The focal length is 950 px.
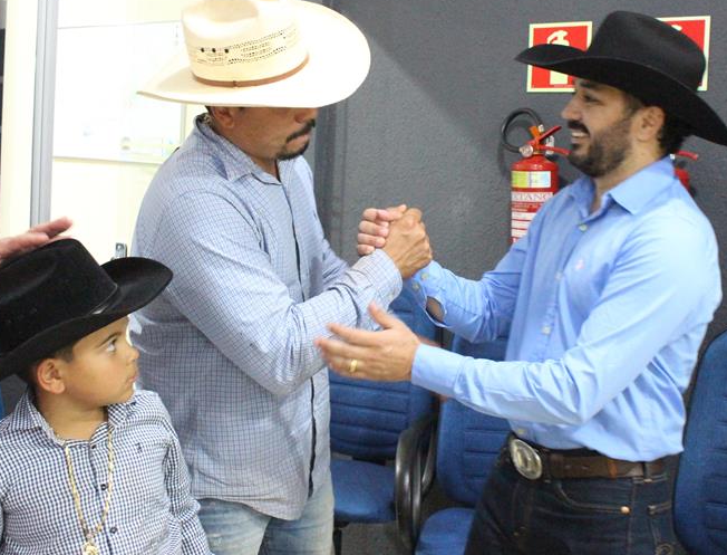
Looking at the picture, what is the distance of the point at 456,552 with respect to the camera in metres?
2.56

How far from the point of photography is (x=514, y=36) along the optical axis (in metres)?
3.06

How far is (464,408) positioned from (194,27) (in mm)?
1548

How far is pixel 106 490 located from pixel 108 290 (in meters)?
0.34

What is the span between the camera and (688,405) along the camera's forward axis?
9.06 ft

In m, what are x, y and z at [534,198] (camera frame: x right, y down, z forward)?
(0.53, -0.24, 2.92)

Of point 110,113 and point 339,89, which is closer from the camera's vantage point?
point 339,89

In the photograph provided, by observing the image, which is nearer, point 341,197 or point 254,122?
point 254,122

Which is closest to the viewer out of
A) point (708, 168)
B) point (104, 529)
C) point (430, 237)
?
point (104, 529)

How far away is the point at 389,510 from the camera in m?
2.79

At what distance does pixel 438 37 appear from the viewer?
3.21 metres

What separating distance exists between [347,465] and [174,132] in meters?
1.31

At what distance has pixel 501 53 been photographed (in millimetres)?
3089

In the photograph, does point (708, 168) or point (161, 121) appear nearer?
point (708, 168)

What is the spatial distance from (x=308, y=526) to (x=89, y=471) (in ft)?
1.72

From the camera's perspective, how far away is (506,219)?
313 cm

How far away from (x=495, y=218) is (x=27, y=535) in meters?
1.98

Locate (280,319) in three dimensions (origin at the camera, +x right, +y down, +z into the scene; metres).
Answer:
(-0.14, 0.07, 1.63)

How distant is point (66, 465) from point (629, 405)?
1031 mm

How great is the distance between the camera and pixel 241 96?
5.49 feet

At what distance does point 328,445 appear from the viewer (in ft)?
6.59

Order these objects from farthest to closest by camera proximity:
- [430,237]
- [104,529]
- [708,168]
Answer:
[430,237]
[708,168]
[104,529]

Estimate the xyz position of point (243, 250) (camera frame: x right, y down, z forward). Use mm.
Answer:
(-209, -47, 1651)
